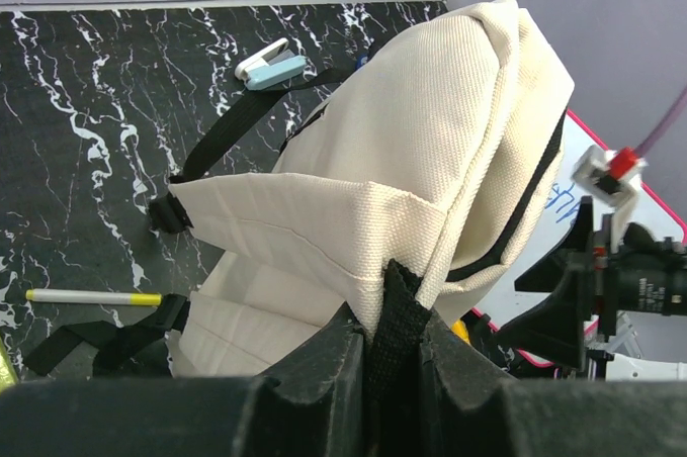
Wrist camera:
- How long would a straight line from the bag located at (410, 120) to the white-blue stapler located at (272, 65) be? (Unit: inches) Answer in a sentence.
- Between the bag located at (410, 120) and the white-blue stapler located at (272, 65), the distance is 23.1 in.
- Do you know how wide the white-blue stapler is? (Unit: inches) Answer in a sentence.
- For the white-blue stapler, the width is 2.0 in.
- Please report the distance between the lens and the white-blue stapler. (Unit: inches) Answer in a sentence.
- The camera sees the white-blue stapler at a depth of 25.3 in.
